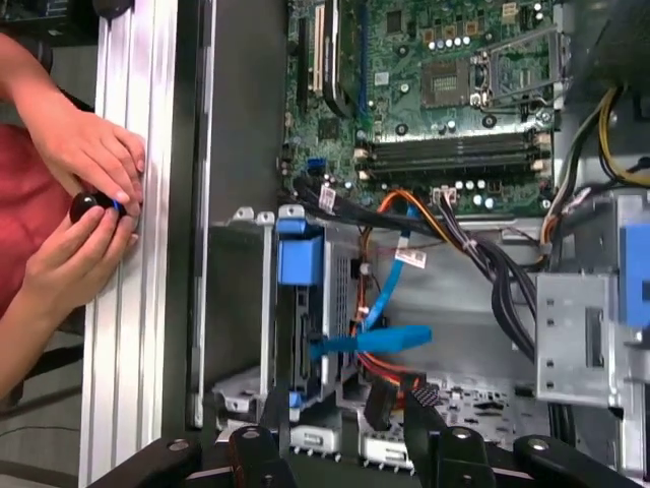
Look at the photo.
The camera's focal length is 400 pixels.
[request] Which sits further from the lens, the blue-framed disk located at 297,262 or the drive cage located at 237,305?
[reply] the drive cage
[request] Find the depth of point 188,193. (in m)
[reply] approximately 0.263 m
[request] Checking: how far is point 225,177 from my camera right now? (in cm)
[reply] approximately 29.5 cm
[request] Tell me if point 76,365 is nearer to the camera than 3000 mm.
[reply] yes
